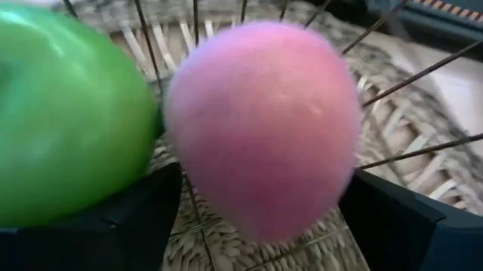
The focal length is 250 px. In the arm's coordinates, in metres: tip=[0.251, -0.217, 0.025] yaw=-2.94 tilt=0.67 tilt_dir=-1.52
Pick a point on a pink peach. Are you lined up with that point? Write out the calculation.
Pink peach: at (264, 123)
Going straight down, the gripper lands at: (265, 177)
Gap right in the image ≈ -0.011 m
Gap up in the image ≈ 0.007 m
Image right, in the arm's axes = (cos(yaw), sin(yaw)) = (cos(-2.94), sin(-2.94)) = (-0.980, -0.200)
Image up, in the arm's axes = (-sin(yaw), cos(yaw)) = (0.200, -0.980)
Move = gap right · image right + gap up · image up = -0.011 · (-0.980, -0.200) + 0.007 · (0.200, -0.980) = (0.012, -0.005) m
New position = tip + move = (0.251, -0.217) + (0.012, -0.005) = (0.263, -0.222) m
Distance to move = √(0.012² + (-0.005)²) = 0.013 m
Lined up (within 0.02 m)? 0.013 < 0.02, so yes
